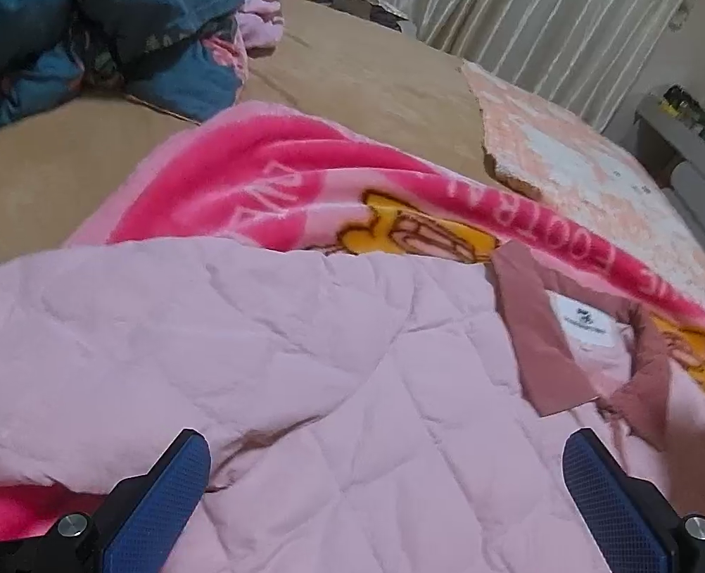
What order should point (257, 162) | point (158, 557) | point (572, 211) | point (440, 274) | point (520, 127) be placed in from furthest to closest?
1. point (520, 127)
2. point (572, 211)
3. point (257, 162)
4. point (440, 274)
5. point (158, 557)

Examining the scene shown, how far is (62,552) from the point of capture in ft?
0.18

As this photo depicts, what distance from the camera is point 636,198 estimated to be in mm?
942

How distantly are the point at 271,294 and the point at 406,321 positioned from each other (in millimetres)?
99

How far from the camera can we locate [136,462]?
165mm

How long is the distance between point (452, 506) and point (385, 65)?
961 millimetres

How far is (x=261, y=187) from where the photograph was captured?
398mm

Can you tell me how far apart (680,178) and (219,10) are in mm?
2279

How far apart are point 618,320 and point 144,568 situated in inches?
19.40

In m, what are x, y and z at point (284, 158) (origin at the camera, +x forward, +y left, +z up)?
(0.439, 0.072, 0.135)

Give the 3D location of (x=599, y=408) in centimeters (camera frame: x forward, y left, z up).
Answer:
(31.8, -21.1, -10.3)

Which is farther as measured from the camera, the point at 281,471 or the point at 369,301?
the point at 369,301

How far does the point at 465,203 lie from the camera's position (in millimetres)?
483

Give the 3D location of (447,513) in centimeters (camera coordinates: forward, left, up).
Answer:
(21.8, -5.3, -12.9)

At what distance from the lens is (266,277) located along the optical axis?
0.28 m

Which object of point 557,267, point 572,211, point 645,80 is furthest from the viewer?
point 645,80

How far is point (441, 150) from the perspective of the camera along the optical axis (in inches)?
25.90

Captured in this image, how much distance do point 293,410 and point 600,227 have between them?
2.190ft

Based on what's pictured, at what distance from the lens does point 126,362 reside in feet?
0.64

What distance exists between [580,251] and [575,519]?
381 millimetres

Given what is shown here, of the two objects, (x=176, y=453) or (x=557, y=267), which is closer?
(x=176, y=453)

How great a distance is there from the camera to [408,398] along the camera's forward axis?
265mm

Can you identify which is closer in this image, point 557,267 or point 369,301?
point 369,301
